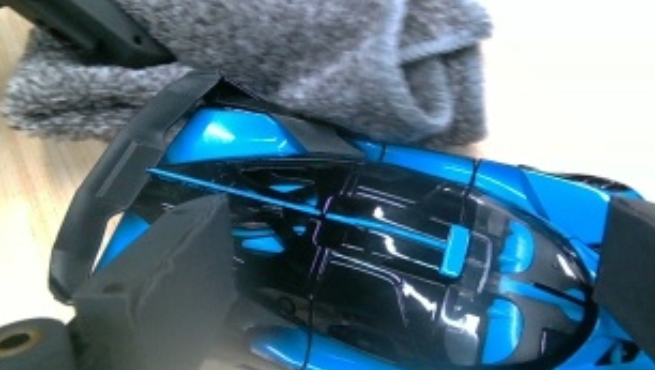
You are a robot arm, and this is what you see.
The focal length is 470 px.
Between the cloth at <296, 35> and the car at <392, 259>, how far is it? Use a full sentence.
Measured point to point, the car at <392, 259> and the cloth at <296, 35> are 66 mm apart.
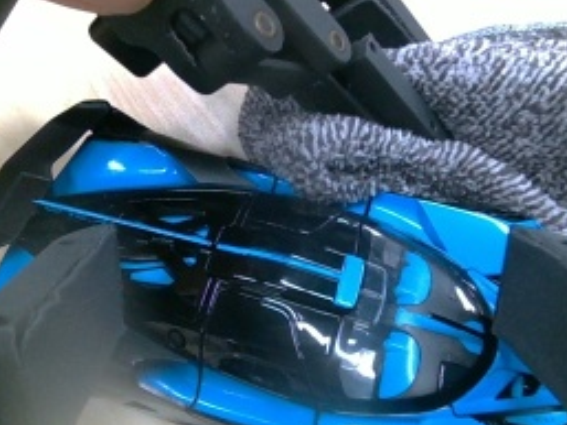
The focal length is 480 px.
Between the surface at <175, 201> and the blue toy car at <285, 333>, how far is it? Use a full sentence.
Measured point to point, the blue toy car at <285, 333> and the surface at <175, 201> are 43 mm apart.
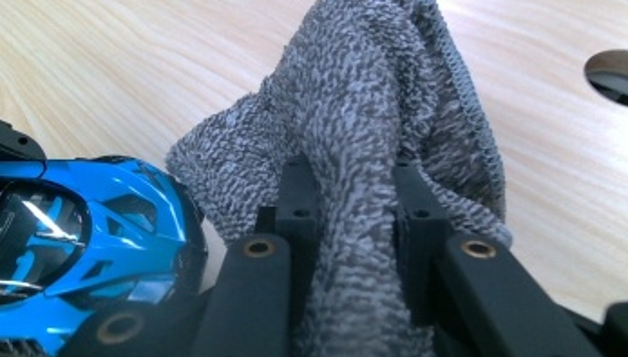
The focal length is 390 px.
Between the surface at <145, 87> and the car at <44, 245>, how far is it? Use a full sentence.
Measured point to point, the car at <44, 245> and the surface at <145, 87> are 169 mm apart.
